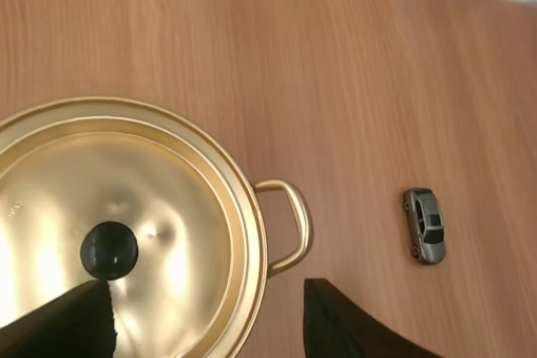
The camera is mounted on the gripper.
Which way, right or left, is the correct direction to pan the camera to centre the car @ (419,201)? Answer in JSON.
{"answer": "right"}

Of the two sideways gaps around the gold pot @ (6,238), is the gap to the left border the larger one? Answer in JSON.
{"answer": "no"}

